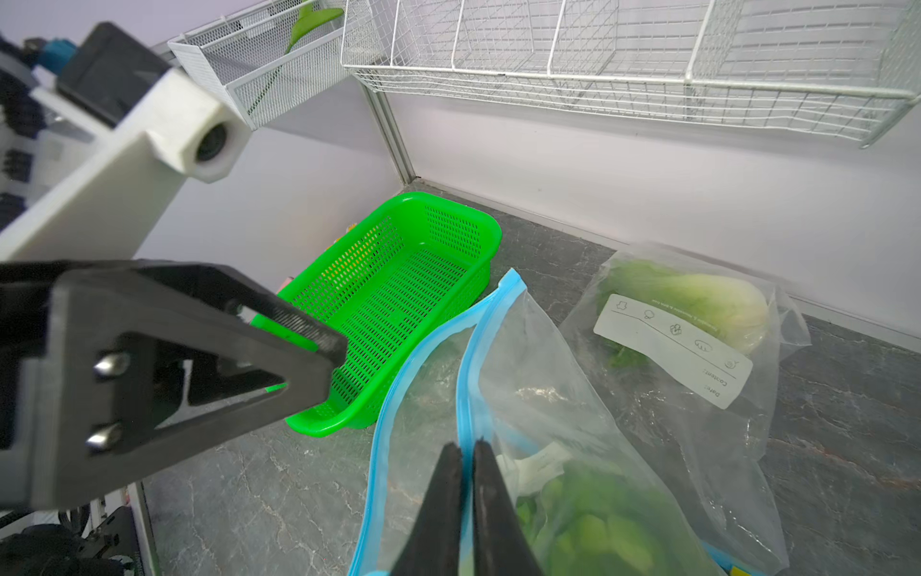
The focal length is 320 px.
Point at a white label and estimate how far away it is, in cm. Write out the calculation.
Position in the image: (702, 363)
Edge pixels: (661, 366), (688, 322)
Apparent size = sqrt((688 - 661)**2 + (366 - 322)**2) = 52 px
Actual size ~ 5.2 cm
Depth = focal length * actual size / apparent size = 320 * 5.2 / 52 = 32.0 cm
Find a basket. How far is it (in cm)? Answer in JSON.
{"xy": [401, 274], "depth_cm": 61.8}
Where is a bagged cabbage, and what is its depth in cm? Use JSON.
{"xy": [679, 330], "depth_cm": 32.0}
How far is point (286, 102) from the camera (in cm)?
48.3
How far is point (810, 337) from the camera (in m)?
0.39
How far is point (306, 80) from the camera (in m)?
0.49
